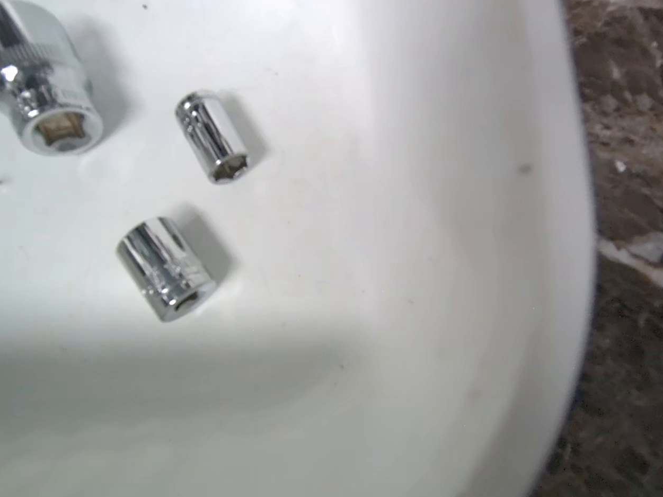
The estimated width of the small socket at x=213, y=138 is thirteen millimetres.
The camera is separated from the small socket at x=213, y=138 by ninety-nine millimetres.
